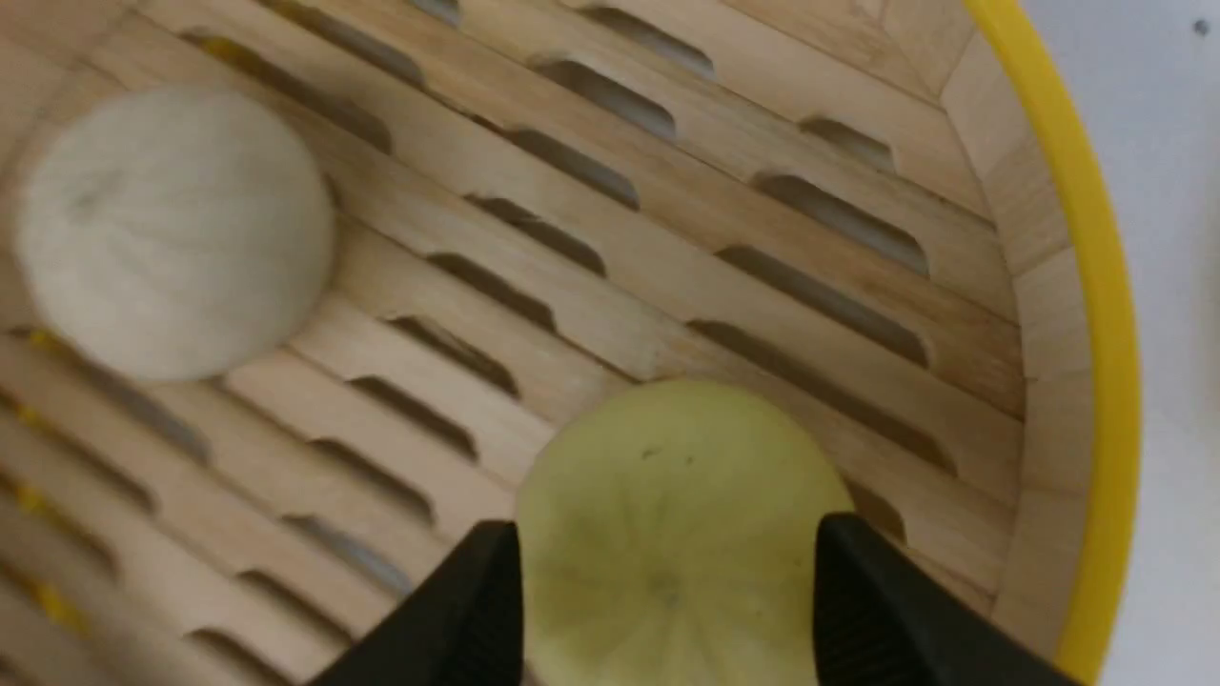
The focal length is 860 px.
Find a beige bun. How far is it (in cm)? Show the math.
Position in the image: (172, 230)
Edge pixels: (116, 98), (233, 367)
Span in pixels = √((233 - 116)² + (367 - 98)²) = 293 px
Actual span ≈ 5.2 cm
Depth = focal length × actual span / span in pixels = 860 × 5.2 / 293 = 15.3 cm
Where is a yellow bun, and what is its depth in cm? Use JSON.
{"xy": [677, 494], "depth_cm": 12.6}
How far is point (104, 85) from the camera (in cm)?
18.1
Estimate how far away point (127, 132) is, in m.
0.151
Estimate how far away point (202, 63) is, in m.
0.182
